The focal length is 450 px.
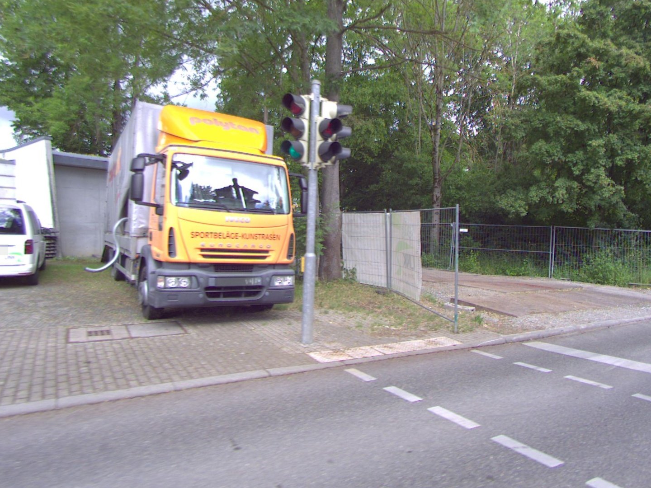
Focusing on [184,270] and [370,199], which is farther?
[370,199]

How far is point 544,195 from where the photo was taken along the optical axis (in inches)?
570

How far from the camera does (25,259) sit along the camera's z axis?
9.50m

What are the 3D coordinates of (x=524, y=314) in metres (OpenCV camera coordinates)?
(3.86, 1.32, 8.68)

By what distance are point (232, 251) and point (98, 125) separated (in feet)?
75.9

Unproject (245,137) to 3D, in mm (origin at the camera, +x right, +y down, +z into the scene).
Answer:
(-1329, -1694, 7336)

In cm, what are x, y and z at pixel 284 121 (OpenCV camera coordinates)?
(-54, -153, 575)

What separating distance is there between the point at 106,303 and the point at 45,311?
1007mm

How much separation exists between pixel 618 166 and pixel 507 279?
621 cm

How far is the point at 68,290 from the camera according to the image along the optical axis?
30.2 ft

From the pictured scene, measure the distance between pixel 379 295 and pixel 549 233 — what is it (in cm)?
1113

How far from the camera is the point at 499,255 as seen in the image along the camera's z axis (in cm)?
1691

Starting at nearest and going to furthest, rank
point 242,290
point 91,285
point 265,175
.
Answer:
point 242,290 → point 265,175 → point 91,285

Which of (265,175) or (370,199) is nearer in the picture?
(265,175)

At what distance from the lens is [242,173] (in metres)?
8.30

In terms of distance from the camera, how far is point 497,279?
13.4 meters

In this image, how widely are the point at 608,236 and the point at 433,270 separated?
6.99 metres

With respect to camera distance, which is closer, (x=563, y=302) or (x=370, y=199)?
(x=563, y=302)

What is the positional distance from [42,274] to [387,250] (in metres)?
8.62

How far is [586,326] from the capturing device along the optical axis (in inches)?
327

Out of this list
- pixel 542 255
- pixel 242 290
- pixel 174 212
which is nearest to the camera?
pixel 174 212

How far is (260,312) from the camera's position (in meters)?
7.67

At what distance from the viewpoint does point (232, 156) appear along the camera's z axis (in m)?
6.91
